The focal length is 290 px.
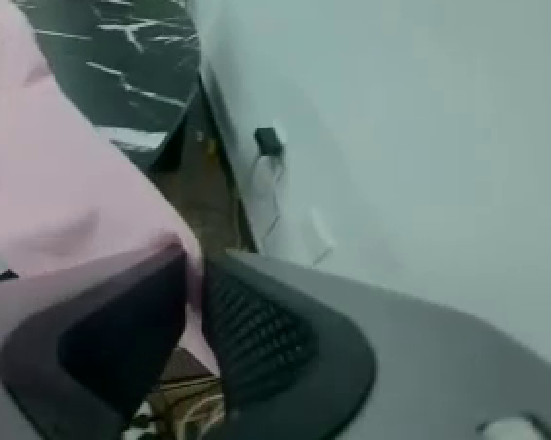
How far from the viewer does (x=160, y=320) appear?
102 millimetres

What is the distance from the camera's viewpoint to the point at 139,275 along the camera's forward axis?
0.088 metres

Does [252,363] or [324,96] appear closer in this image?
[252,363]

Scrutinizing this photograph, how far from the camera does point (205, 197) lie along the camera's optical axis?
3.488 feet

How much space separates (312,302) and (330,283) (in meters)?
0.013

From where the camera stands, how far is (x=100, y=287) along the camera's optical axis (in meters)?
0.076

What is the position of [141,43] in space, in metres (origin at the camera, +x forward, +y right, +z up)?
(0.296, -0.167, 0.216)

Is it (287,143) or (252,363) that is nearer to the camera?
(252,363)

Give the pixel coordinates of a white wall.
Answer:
[509,2]

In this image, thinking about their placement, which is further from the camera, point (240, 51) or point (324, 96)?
point (240, 51)

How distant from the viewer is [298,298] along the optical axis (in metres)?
0.087

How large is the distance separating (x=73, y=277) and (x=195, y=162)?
43.49 inches

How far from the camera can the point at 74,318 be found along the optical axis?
63mm

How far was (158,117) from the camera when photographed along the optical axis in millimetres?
248

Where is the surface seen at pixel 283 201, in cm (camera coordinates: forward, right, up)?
(76.7, 2.0, 4.5)

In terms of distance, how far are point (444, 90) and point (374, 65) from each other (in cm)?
12.9

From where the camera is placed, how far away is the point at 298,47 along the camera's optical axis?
571 millimetres

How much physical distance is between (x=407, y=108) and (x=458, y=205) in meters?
0.145
